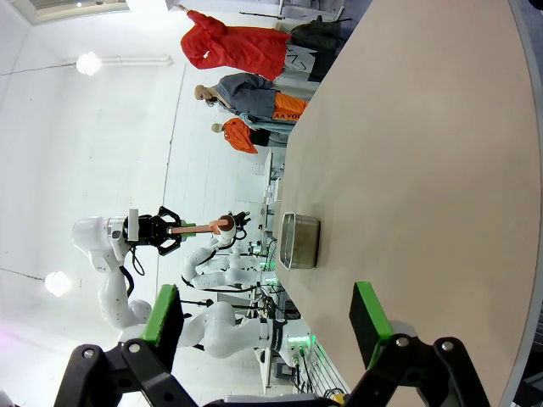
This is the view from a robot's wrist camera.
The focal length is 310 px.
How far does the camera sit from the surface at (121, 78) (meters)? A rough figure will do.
4.3 m.
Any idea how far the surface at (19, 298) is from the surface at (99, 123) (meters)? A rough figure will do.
3.1 m.
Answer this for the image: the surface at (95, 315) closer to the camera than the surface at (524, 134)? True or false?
False.
